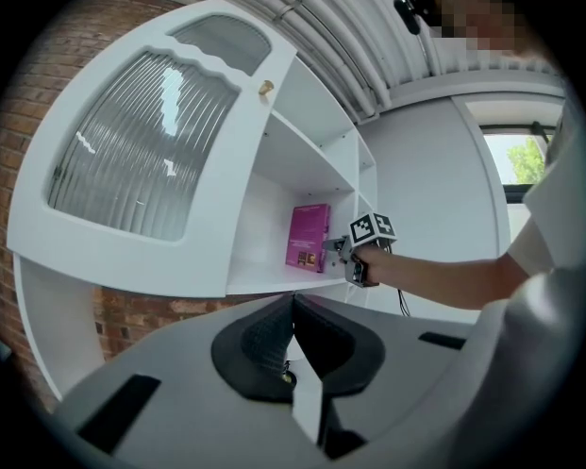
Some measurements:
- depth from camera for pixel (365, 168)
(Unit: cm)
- Close to 73.3 cm.
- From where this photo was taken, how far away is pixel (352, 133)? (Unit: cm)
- I'd estimate 51.3 cm.
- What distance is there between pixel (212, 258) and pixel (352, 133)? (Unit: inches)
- Looks like 27.2 in.
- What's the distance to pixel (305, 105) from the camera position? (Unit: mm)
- It's about 434 mm away.
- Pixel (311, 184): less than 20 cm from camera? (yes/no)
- No.
